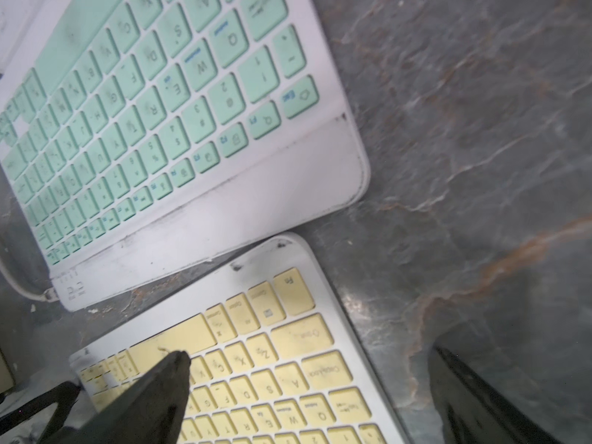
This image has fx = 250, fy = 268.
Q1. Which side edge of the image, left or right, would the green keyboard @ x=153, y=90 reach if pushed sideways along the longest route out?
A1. right

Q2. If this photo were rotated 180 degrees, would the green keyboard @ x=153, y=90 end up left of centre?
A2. no

